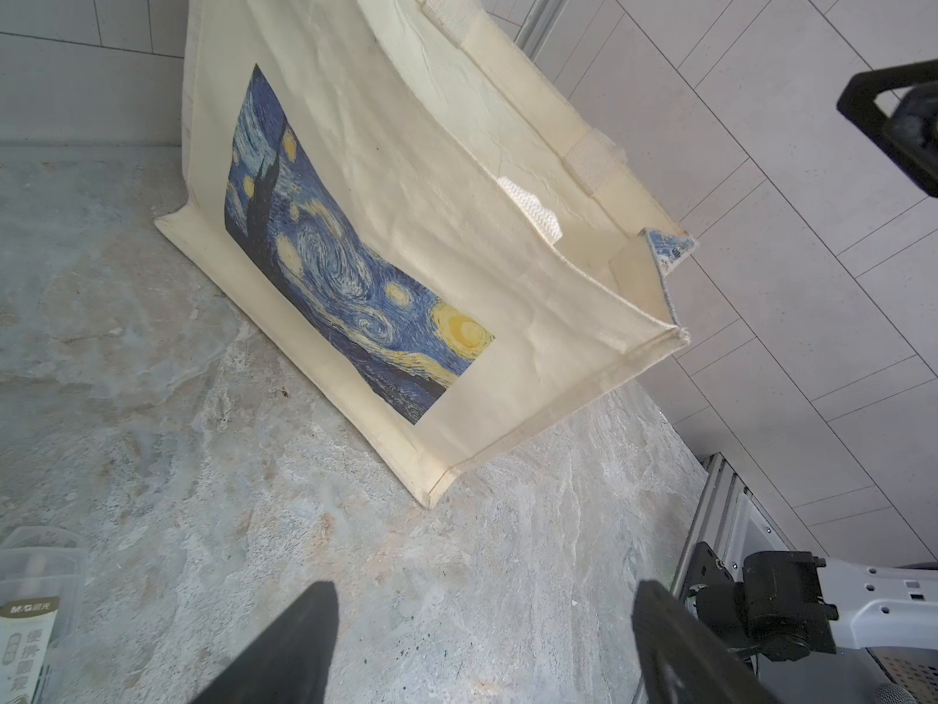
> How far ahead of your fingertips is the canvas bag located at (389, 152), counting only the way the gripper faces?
Around 156 millimeters
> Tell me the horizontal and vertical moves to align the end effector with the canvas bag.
Left: 49 millimeters; up: 90 millimeters
